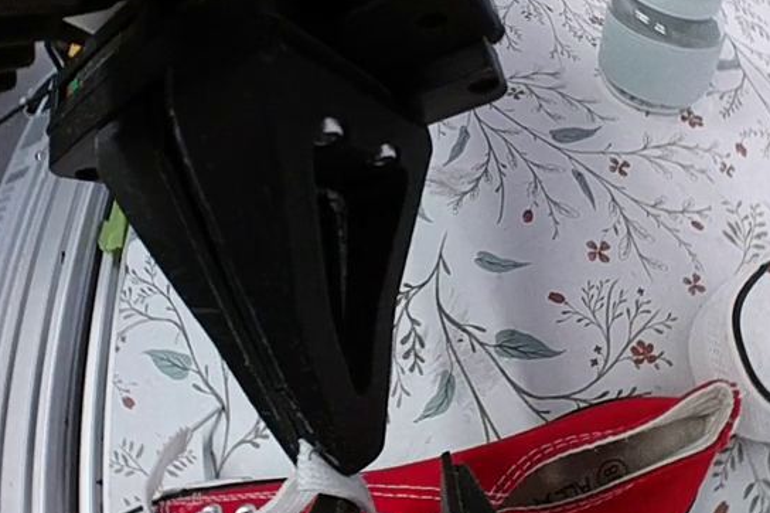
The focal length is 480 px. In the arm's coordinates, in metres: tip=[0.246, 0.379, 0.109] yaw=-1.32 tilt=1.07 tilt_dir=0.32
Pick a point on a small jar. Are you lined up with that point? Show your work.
Small jar: pixel (660, 20)
Spot straight below the gripper: (417, 498)
Error right in the image: about 0.154 m
Error up in the image: about 0.221 m
Image right, in the arm's axes = (cos(yaw), sin(yaw)) = (cos(-1.32), sin(-1.32)) = (0.248, -0.969)
Image up, in the arm's axes = (-sin(yaw), cos(yaw)) = (0.969, 0.248)
Move = error right * image right + error up * image up = 0.154 * (0.248, -0.969) + 0.221 * (0.969, 0.248) = (0.252, -0.094) m
Target = tip + move = (0.246, 0.379) + (0.252, -0.094) = (0.498, 0.285) m
Distance to move = sqrt(0.252^2 + (-0.094)^2) = 0.269 m
Lined up (within 0.02 m)? 0.269 >= 0.02, so no
